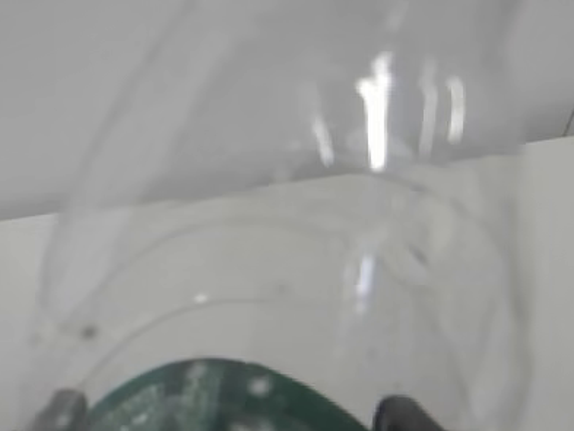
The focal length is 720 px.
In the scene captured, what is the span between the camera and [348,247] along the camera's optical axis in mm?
316

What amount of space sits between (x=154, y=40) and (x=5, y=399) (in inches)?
6.20

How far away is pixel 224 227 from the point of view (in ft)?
1.01

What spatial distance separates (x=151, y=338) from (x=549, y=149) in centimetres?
30.1

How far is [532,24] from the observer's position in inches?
16.90

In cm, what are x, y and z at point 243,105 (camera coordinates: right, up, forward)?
(-2.1, 5.1, 33.9)

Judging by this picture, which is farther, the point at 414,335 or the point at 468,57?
the point at 468,57

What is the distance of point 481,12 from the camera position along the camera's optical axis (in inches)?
15.77

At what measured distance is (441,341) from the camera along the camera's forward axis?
0.894 ft

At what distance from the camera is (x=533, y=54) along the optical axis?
1.459 feet

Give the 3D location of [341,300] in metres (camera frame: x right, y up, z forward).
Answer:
(0.021, -0.033, 0.280)

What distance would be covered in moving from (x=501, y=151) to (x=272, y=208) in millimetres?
178

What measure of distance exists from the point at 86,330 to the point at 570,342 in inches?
7.03

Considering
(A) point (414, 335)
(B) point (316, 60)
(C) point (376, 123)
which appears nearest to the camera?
(A) point (414, 335)

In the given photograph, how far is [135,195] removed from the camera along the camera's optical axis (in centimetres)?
31.9

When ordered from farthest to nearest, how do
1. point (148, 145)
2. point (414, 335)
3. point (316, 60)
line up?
point (316, 60), point (148, 145), point (414, 335)

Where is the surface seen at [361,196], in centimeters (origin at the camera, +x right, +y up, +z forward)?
(3.7, 0.9, 36.1)

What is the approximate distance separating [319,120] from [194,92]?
0.08 meters

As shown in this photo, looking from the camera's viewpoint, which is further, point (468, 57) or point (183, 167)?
point (468, 57)

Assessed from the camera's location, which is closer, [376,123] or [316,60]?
[316,60]

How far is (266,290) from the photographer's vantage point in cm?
27.5

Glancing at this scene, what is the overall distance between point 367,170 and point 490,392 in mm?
167

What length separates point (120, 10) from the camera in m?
0.28
